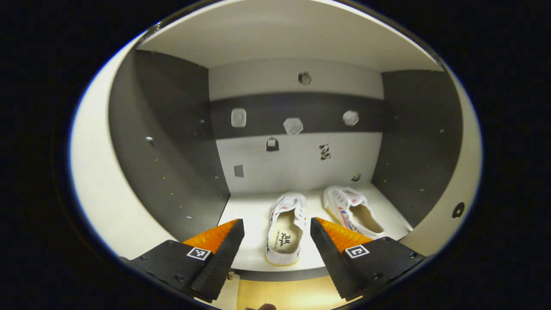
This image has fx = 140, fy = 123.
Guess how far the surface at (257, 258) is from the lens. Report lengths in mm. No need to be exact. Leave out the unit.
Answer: 232
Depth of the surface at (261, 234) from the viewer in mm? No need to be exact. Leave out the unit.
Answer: 307
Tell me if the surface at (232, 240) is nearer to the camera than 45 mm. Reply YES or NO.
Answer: NO
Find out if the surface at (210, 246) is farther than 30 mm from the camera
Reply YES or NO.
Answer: YES
